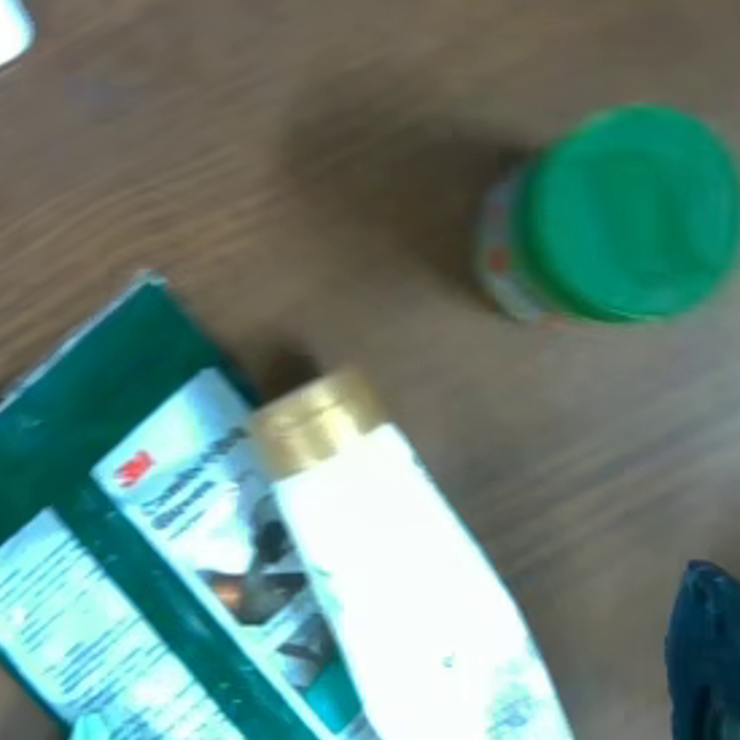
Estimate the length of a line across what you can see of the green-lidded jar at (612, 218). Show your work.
Physical size: about 6.5 cm
Opposite edges: (612, 108), (612, 321)
Size in the image = 321 - 108 = 213 px
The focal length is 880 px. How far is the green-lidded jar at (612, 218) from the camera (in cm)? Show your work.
Distance = focal length * physical size / size in the image = 880 * 6.5 / 213 = 26.9 cm
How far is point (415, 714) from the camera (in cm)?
30.3
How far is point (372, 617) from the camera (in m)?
0.30
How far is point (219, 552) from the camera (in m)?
0.33
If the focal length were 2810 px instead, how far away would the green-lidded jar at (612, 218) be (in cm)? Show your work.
Distance = focal length * physical size / size in the image = 2810 * 6.5 / 213 = 85.8 cm
